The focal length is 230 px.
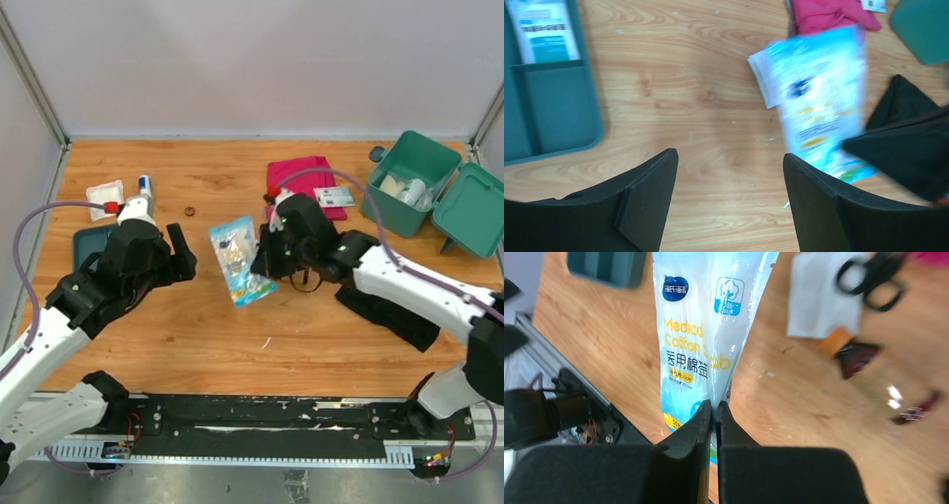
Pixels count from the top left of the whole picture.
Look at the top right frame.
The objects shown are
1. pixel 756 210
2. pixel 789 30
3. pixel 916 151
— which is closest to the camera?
pixel 916 151

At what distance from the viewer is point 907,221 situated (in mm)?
46

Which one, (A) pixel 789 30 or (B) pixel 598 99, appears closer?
(B) pixel 598 99

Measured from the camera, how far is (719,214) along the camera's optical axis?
1.121ft

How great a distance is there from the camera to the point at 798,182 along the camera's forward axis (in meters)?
0.117

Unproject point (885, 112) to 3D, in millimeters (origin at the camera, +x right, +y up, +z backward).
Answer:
(297, 30, -430)

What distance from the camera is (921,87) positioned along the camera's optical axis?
49.2 cm

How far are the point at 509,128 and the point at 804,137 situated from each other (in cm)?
33.6

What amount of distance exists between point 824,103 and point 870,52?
0.323 metres

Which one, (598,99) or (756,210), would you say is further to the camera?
(756,210)

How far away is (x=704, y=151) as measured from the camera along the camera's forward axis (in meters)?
0.338

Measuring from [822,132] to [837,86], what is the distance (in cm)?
4.6

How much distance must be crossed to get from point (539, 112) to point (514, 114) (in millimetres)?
25

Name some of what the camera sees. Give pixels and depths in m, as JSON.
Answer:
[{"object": "blurred bag", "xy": [819, 105], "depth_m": 0.218}]

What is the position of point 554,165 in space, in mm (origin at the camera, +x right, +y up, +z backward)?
(-218, -46, -279)

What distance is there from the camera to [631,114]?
1.012ft

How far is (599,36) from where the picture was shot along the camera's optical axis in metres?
0.299

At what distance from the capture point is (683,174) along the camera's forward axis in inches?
12.88
